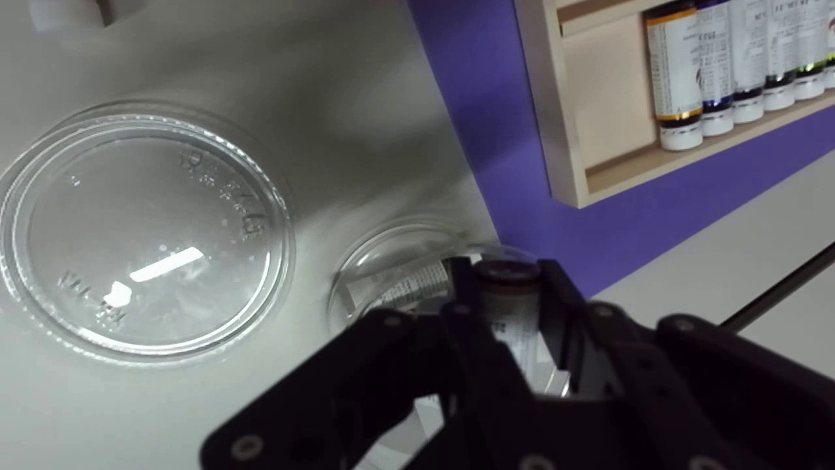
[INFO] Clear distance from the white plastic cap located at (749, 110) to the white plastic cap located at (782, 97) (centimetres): 0.9
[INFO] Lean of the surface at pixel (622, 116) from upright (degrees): 89
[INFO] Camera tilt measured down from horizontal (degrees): 66
